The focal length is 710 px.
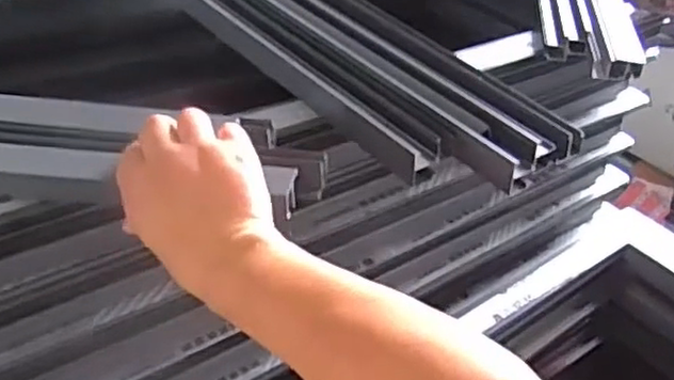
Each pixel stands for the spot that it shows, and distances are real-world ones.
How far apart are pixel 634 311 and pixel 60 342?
0.781m

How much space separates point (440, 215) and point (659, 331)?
1.371 feet

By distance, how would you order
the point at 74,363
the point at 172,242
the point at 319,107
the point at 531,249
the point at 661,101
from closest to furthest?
the point at 172,242
the point at 74,363
the point at 319,107
the point at 531,249
the point at 661,101

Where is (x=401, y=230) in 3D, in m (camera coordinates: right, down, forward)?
(0.082, 0.047, 0.867)

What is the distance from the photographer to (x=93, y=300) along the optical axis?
0.690 m

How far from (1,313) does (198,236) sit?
256mm

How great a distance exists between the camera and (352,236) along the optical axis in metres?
0.848

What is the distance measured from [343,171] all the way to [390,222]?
83mm

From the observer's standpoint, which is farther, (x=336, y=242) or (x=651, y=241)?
(x=651, y=241)

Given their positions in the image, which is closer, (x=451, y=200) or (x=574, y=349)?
(x=451, y=200)

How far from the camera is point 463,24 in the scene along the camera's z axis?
121.8 cm

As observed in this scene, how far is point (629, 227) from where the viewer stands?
109.9 centimetres

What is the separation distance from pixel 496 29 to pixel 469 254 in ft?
1.384

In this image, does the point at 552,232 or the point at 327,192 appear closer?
the point at 327,192

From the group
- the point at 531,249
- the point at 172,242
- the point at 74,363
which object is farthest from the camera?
the point at 531,249

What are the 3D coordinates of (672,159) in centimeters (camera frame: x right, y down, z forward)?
(126.1, -10.9, 249.3)

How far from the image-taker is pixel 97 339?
715 millimetres

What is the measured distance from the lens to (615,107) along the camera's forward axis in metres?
1.020

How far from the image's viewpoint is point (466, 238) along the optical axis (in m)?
0.963

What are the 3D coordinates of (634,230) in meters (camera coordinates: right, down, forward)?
(0.482, 0.067, 1.095)

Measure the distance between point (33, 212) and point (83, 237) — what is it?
5.8 centimetres

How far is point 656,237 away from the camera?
106.3cm

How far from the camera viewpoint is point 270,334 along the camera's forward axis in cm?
41.7
